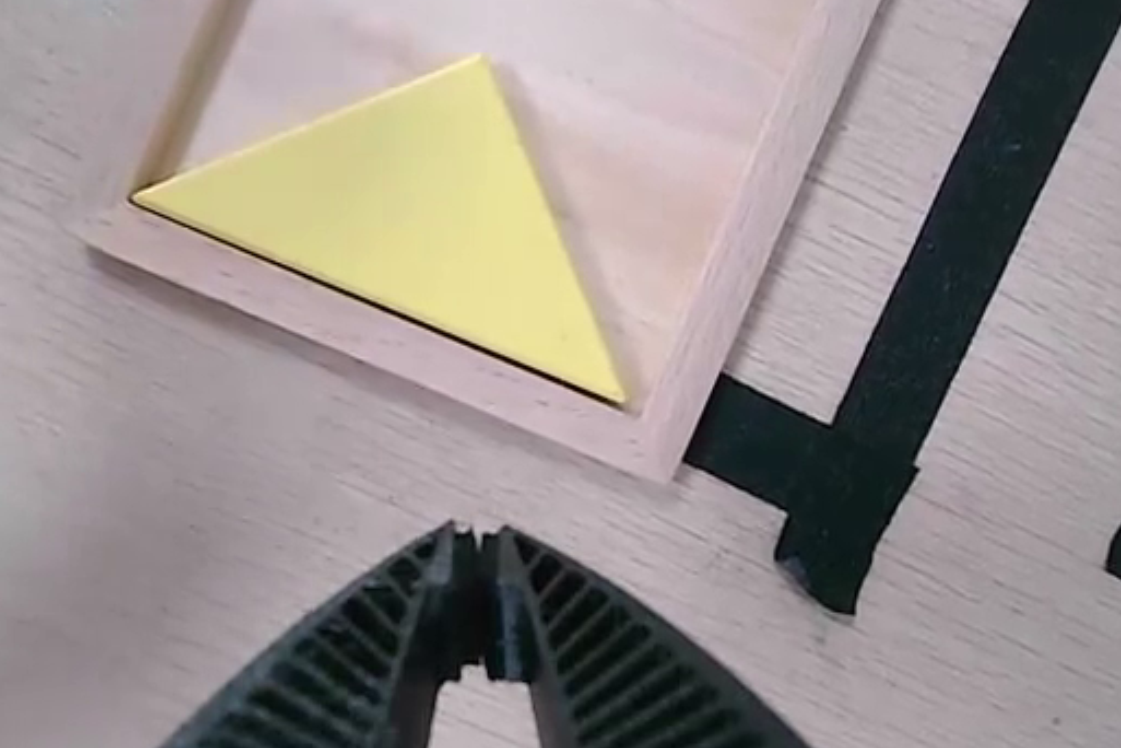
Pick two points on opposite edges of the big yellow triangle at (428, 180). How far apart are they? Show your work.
Physical span ≈ 4.9 cm
Edges: (377, 305), (481, 54)
Span in the image = √((481 - 377)² + (305 - 54)²) = 272 px
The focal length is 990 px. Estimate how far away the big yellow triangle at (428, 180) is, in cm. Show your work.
Depth = focal length × physical span / span in the image = 990 × 4.9 / 272 = 17.8 cm
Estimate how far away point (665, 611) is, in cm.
19.5
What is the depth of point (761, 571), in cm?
19.6
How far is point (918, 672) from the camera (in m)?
0.198
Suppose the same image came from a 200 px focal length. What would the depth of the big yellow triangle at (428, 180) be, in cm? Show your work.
Depth = focal length × physical span / span in the image = 200 × 4.9 / 272 = 3.6 cm
